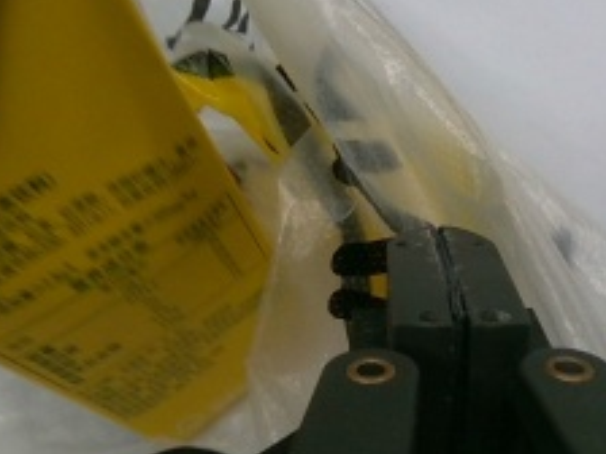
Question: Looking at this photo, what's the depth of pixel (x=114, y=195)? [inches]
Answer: 3.1 inches.

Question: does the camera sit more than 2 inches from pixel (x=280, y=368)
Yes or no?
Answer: Yes.

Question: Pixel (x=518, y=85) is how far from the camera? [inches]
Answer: 6.6 inches.

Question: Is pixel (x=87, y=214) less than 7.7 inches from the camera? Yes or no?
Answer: Yes.

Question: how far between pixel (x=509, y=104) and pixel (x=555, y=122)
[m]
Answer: 0.015 meters.

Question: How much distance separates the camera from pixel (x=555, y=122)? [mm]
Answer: 156 millimeters.

